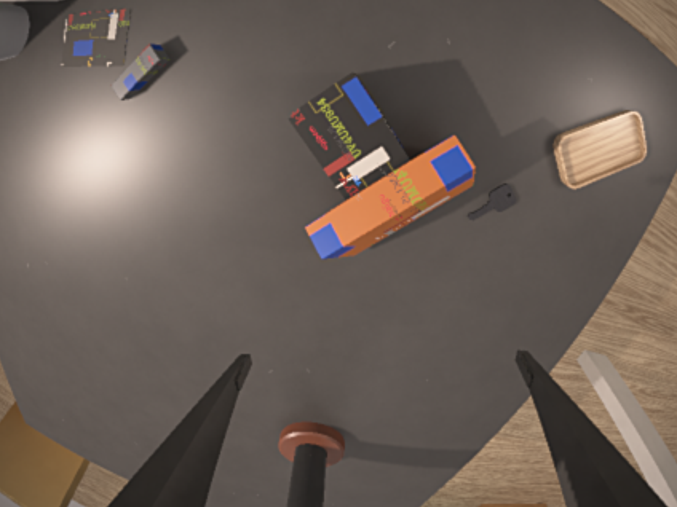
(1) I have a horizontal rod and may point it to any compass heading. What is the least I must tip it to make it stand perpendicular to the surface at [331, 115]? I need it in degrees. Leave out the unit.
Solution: 90
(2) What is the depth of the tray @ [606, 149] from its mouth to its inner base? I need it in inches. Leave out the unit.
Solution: 0.3
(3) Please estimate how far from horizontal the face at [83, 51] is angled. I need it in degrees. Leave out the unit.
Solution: 0
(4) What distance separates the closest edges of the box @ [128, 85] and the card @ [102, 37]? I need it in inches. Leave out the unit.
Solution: 0.6
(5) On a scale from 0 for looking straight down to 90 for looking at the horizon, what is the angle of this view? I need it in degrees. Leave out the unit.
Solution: 27
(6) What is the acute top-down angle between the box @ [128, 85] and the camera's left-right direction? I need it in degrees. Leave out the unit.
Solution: 35
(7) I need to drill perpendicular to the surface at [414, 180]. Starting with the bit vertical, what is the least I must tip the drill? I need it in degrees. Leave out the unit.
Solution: 29
